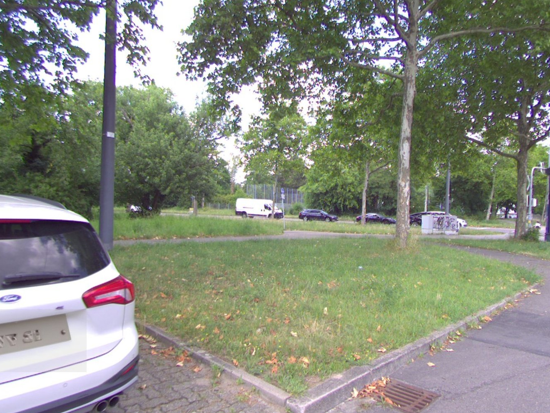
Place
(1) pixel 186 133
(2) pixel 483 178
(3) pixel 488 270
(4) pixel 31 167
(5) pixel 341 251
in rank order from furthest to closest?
(2) pixel 483 178 > (1) pixel 186 133 > (4) pixel 31 167 > (5) pixel 341 251 > (3) pixel 488 270

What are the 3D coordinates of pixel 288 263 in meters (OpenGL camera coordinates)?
(0.29, -1.16, -8.67)

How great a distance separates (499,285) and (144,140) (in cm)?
2093

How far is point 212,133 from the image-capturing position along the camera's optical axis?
1071 inches

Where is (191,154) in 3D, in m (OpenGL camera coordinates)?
(-5.27, 3.14, -26.17)

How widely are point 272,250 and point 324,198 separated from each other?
5312 centimetres

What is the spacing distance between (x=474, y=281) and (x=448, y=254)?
396 cm

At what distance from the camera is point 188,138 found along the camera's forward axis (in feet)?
89.6

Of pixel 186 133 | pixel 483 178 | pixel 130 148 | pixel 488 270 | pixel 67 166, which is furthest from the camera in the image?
pixel 483 178

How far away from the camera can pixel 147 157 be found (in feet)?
77.3

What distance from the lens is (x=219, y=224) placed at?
19271 millimetres

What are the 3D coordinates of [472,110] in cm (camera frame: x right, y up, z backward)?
(857, 401, -1800)

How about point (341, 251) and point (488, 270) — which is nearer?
point (488, 270)

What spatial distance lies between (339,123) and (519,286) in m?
10.8

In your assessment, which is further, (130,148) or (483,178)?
(483,178)

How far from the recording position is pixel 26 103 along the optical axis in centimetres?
1287

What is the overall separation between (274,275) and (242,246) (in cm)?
511

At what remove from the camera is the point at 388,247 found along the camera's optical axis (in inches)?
482

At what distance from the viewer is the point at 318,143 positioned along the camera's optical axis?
3554 cm

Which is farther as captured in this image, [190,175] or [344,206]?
[344,206]

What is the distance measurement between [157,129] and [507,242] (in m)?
20.5

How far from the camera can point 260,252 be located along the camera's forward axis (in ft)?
36.9

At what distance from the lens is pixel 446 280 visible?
24.9 ft
